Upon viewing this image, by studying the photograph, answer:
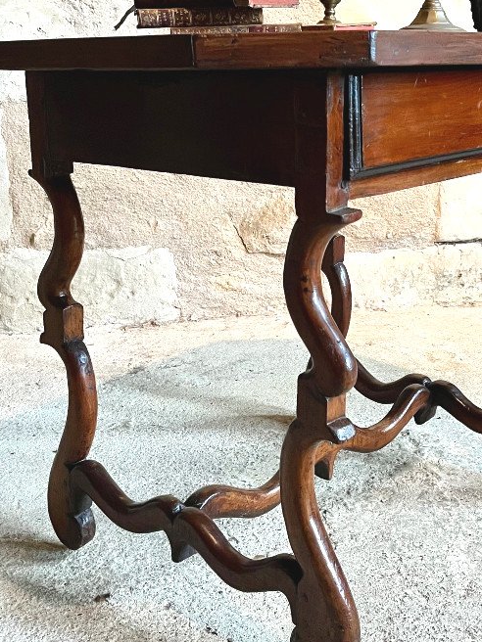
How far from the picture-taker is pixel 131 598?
4.25ft

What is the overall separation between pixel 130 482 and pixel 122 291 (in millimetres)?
1019

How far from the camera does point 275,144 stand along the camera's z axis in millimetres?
962

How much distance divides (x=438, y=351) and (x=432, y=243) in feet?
1.72

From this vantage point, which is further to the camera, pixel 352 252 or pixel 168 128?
pixel 352 252

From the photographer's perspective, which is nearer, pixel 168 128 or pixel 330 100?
pixel 330 100

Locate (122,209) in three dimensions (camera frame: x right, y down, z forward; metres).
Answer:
(-0.34, -0.32, 2.49)

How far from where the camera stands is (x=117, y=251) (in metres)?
2.53

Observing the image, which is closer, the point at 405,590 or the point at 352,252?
the point at 405,590

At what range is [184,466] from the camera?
1.69m

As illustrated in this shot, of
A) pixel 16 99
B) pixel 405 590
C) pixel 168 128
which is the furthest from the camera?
pixel 16 99

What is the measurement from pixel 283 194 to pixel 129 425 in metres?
0.96

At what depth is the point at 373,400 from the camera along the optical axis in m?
1.83

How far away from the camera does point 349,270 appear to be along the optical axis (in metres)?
2.64

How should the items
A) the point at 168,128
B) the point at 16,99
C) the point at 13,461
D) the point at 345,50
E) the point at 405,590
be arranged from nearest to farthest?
1. the point at 345,50
2. the point at 168,128
3. the point at 405,590
4. the point at 13,461
5. the point at 16,99

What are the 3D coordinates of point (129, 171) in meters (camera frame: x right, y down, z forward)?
(-0.32, -0.43, 2.44)

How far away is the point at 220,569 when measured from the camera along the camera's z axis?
3.87 feet

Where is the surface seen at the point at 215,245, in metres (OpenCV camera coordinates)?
(-0.08, -0.23, 2.57)

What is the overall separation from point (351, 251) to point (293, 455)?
1.65 metres

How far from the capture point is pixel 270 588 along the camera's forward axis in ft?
3.71

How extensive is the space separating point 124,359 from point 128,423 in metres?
0.43

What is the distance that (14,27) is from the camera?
233 cm

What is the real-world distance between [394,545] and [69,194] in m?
0.77
